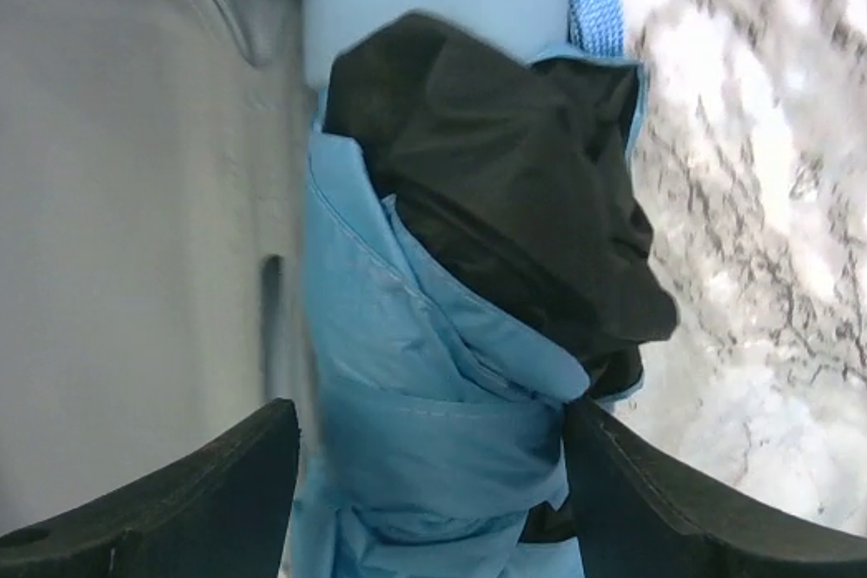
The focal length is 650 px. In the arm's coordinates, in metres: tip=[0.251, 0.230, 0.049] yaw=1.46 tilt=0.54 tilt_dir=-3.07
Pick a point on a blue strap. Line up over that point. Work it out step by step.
Blue strap: at (595, 15)
Going straight down, the gripper lands at: (428, 412)
Gap right in the image ≈ 0.034 m
Gap up in the image ≈ 0.082 m
Image right, in the arm's axes = (cos(yaw), sin(yaw)) = (cos(1.46), sin(1.46)) = (0.111, 0.994)
Image up, in the arm's axes = (-sin(yaw), cos(yaw)) = (-0.994, 0.111)
Move = gap right × image right + gap up × image up = 0.034 × (0.111, 0.994) + 0.082 × (-0.994, 0.111) = (-0.078, 0.043) m
New position = tip + move = (0.251, 0.230) + (-0.078, 0.043) = (0.173, 0.273) m
Length of the move = √((-0.078)² + 0.043²) = 0.089 m
Already lined up (within 0.02 m)? 0.089 ≥ 0.02, so no
